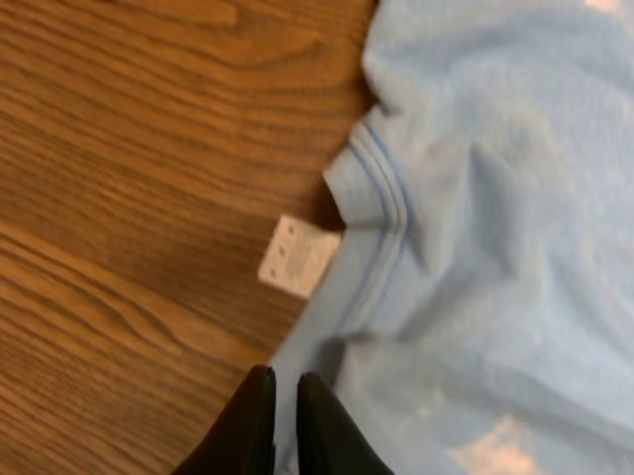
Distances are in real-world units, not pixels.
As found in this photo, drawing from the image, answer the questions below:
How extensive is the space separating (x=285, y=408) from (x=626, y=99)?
0.177 metres

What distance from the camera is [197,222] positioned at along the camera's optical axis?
16.6 centimetres

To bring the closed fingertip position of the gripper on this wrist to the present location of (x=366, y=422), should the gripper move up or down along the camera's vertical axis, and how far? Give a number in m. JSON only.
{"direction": "down", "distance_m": 0.031}

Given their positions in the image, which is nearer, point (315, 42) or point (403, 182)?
point (403, 182)

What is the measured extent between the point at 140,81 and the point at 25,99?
0.050 metres

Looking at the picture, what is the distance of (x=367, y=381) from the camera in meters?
0.154

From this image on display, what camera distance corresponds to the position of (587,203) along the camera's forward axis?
166mm

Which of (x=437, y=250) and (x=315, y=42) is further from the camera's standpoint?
(x=315, y=42)

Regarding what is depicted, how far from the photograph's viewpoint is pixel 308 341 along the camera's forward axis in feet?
0.516

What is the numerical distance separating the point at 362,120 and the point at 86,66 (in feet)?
0.396

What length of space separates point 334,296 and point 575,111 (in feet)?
0.392

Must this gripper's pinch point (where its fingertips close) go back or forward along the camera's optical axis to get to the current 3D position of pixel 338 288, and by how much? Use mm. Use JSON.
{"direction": "forward", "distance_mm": 65}

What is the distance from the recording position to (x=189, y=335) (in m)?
0.158

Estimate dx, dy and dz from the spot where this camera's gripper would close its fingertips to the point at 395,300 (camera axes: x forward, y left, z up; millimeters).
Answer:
(64, -36, 11)

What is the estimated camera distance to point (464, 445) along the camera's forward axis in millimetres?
153

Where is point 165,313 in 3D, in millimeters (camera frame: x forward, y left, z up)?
(159, 57, -29)

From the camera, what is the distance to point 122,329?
0.517 ft

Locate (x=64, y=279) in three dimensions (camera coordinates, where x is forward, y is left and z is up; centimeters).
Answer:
(16.0, 9.9, -1.6)

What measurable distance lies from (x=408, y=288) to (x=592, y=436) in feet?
0.261

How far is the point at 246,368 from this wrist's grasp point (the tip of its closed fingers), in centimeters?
6.6

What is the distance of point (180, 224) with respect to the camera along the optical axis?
0.166m

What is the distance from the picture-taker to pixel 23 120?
6.79 inches

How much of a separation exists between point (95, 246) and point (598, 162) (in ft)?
0.648

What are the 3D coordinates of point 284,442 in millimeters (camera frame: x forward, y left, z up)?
(148, 11, -71)
